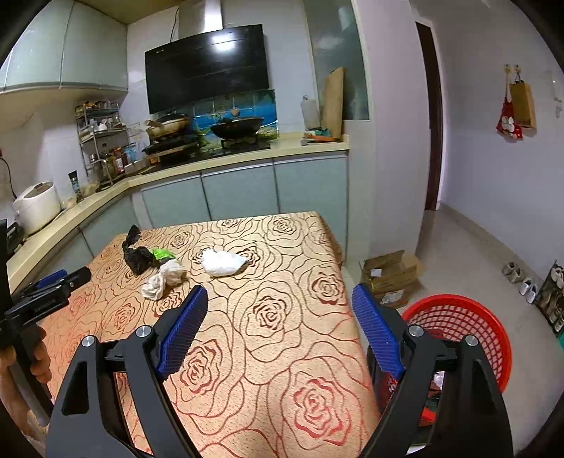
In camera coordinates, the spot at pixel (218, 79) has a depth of 112.2 centimeters.
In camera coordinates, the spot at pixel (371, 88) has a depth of 64.1 centimeters.
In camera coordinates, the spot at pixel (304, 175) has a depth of 105.4 centimeters.
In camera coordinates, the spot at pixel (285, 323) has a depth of 26.7 centimeters.
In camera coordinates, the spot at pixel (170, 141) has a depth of 101.0 centimeters.
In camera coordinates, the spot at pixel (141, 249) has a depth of 37.6 centimeters.
